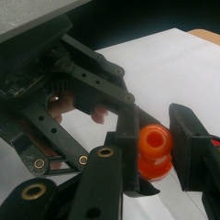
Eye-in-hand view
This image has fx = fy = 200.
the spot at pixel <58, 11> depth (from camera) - 0.08 meters
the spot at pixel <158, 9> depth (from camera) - 0.73 meters
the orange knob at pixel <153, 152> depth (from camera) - 0.09 meters
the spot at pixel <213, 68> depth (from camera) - 0.37 meters
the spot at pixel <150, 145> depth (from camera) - 0.09 meters
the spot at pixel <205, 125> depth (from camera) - 0.26 meters
